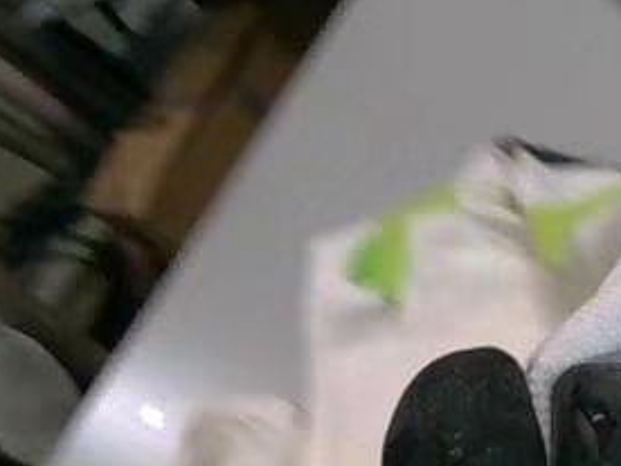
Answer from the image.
Q1. what is distance of the point at column 460, row 187 to the camera
Round it. Spell it out.
A1. forty-eight centimetres

Q2. Estimate how far from the lens the point at column 460, row 149 is. Round it. Spell it out.
A2. fifty-four centimetres

Q3. Estimate depth: the point at column 489, row 327. Round it. Spell it out.
A3. forty-one centimetres

Q4. Depth reading at the point at column 505, row 257? Round it. Spell it out.
A4. forty-three centimetres

Q5. Give the depth of the point at column 133, row 401 relative to the camera. Round it. Spell it out.
A5. sixty-seven centimetres

Q6. What is the depth value of the point at column 307, row 408? Round it. Spell it out.
A6. fifty centimetres

Q7. How far off is the point at column 372, row 338 from whoever took this picture? Round it. Spell it out.
A7. forty-eight centimetres

